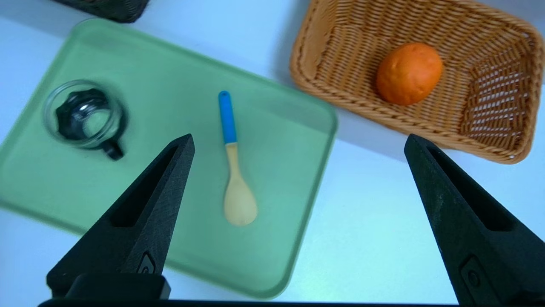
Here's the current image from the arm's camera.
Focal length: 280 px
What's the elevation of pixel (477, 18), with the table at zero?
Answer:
0.078 meters
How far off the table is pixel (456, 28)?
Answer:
0.058 meters
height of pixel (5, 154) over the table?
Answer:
0.000 meters
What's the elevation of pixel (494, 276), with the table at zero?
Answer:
0.293 meters
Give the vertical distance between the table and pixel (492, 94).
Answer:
0.040 meters
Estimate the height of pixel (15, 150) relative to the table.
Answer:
0.000 meters
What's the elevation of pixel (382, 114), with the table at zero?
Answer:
0.085 meters
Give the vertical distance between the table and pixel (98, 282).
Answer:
0.296 meters
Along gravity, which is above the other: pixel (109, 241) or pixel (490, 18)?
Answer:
Pixel (109, 241)
